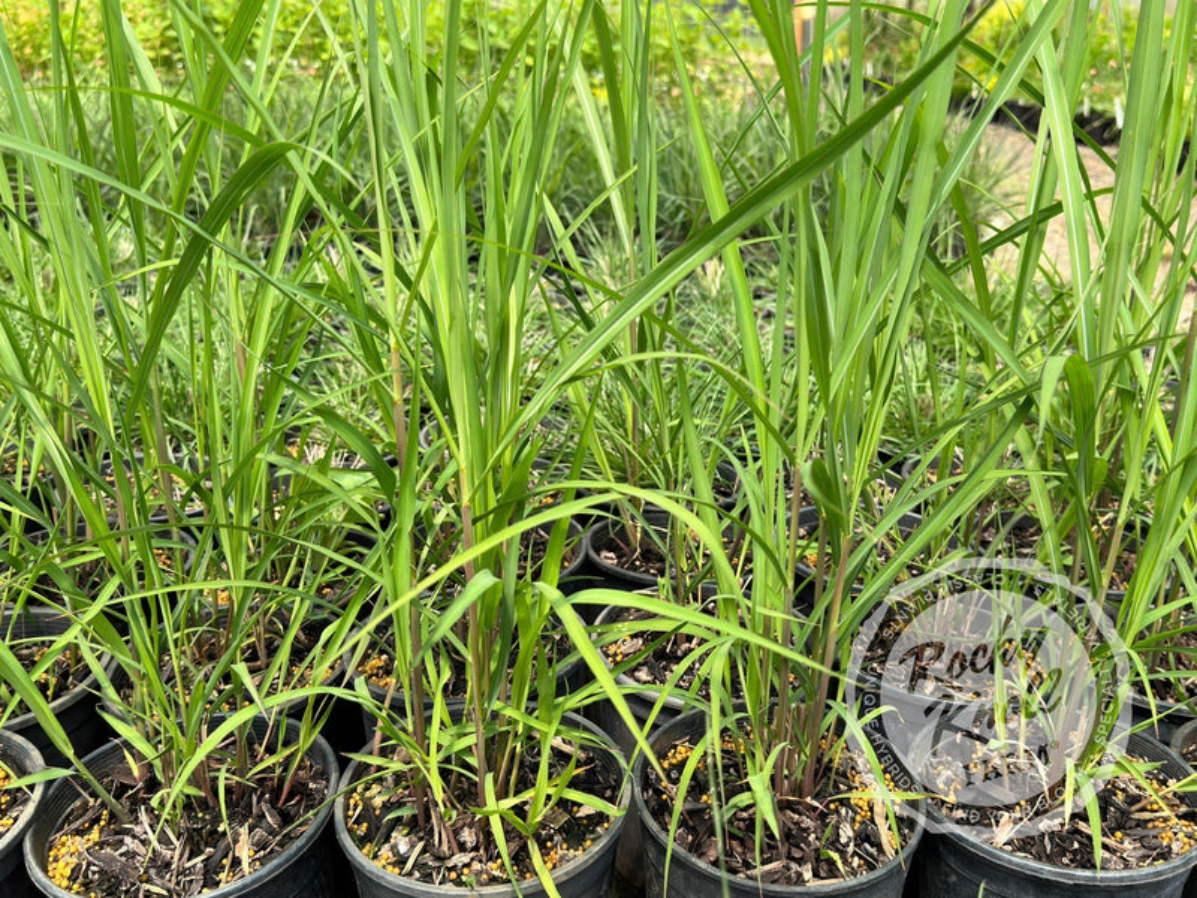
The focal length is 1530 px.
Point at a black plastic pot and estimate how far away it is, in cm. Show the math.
Pixel: (626, 575)
Edge pixels: (585, 547), (712, 584)
Apparent size = sqrt((712 - 585)^2 + (584 - 547)^2) = 132 px
Real size ≈ 12.0 cm
Depth = focal length * real size / apparent size = 1530 * 12.0 / 132 = 139.1 cm
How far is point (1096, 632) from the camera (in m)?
1.04
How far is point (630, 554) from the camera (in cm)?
139.5
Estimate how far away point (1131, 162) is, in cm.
92.9
